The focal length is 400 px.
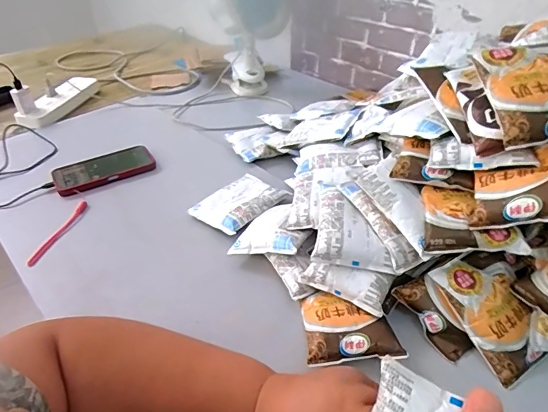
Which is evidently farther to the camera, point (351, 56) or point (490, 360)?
point (351, 56)

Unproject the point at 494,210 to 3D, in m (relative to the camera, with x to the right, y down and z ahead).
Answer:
(0.209, 0.005, 0.390)

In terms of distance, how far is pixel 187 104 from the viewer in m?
0.966

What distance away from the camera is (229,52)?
103.8 centimetres

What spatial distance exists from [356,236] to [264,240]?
0.388 ft

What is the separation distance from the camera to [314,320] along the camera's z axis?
429 millimetres

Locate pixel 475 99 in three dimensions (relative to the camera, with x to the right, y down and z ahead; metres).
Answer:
(0.206, -0.108, 0.428)

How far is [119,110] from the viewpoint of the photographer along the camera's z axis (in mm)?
946

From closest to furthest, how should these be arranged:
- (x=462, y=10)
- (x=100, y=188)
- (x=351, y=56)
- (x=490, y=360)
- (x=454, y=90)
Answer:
(x=490, y=360)
(x=454, y=90)
(x=100, y=188)
(x=462, y=10)
(x=351, y=56)

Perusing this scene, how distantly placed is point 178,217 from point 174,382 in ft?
1.073

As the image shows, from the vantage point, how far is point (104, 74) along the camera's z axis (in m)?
1.213

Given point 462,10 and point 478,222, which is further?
point 462,10

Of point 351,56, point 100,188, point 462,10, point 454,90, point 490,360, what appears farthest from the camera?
point 351,56

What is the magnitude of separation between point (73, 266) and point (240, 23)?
0.726 metres

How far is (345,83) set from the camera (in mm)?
1014

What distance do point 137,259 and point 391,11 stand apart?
27.92 inches

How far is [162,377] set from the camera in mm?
325

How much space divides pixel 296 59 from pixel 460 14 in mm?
468

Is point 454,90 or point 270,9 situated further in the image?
point 270,9

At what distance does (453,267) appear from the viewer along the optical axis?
43.0cm

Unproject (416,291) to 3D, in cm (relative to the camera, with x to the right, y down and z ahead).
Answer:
(15.2, 9.2, 43.2)

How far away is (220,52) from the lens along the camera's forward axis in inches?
40.68

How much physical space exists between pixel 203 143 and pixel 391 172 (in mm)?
466
